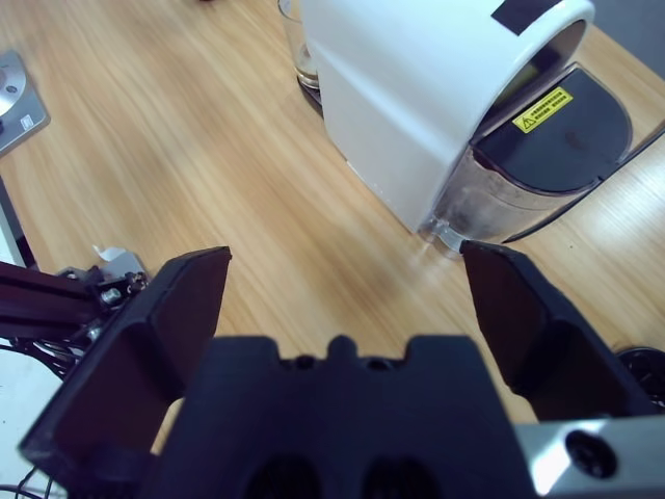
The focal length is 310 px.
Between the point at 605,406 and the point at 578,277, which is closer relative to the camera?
the point at 605,406

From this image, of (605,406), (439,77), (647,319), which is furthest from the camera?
(647,319)

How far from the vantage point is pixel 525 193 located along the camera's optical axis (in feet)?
0.636

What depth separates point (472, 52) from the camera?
0.550 feet

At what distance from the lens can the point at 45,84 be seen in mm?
447

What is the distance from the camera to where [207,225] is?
14.75 inches

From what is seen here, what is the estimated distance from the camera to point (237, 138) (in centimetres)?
40.5

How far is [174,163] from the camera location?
0.399 m

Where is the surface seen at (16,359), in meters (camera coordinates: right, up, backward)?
(-0.376, -0.110, -0.343)

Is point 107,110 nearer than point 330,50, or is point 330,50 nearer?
point 330,50

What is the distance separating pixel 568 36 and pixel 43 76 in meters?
0.673

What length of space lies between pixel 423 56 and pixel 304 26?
13.8cm

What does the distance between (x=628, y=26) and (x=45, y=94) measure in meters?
2.211

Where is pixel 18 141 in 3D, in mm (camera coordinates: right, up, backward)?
(-456, 173, -416)

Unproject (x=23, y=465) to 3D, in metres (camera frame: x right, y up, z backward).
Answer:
(-0.345, -0.218, -0.313)

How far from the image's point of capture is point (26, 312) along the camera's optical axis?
23.8cm

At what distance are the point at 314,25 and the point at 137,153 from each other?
0.966 feet

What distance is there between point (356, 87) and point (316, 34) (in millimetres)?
58

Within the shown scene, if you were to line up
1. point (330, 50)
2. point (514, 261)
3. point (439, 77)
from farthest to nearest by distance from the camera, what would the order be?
point (330, 50), point (439, 77), point (514, 261)

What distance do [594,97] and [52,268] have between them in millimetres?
559

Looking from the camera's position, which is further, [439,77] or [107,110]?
[107,110]

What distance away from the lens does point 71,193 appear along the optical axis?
39.5 cm

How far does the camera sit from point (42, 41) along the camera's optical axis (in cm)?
47.3
